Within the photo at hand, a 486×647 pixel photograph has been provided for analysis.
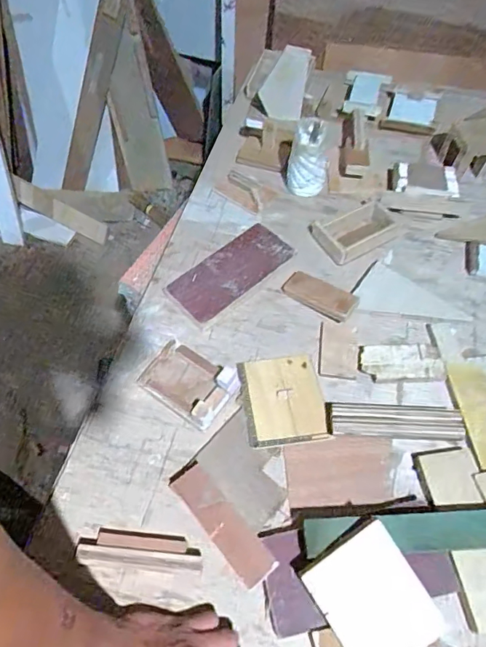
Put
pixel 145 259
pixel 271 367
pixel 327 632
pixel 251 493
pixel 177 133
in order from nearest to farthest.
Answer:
pixel 327 632
pixel 251 493
pixel 271 367
pixel 145 259
pixel 177 133

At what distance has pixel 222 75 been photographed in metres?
1.683

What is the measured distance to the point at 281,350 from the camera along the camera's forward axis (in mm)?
640

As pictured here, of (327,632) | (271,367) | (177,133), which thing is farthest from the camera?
(177,133)

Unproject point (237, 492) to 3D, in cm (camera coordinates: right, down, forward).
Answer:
(-0.6, 19.4, 52.2)

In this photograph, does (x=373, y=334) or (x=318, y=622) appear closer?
(x=318, y=622)

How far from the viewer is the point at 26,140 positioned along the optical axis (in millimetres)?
2022

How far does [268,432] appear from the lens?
1.809ft

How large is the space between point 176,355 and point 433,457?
0.342m

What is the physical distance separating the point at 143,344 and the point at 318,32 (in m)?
1.406

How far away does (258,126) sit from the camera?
0.833 meters

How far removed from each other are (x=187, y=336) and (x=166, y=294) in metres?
0.077

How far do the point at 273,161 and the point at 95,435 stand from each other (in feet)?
1.827

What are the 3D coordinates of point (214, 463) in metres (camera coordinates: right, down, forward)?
(-0.033, 0.165, 0.539)

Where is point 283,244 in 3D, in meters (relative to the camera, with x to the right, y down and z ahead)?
(0.062, -0.122, 0.706)

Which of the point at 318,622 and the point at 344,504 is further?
the point at 344,504

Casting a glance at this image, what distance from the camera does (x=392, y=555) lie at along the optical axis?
444mm

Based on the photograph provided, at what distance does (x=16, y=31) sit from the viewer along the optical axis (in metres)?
1.815

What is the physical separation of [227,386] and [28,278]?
149.0cm

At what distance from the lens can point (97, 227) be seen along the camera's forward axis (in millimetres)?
1713

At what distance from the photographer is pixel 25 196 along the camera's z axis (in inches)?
68.60

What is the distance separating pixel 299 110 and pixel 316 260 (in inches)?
15.11

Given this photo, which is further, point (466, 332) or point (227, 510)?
point (466, 332)
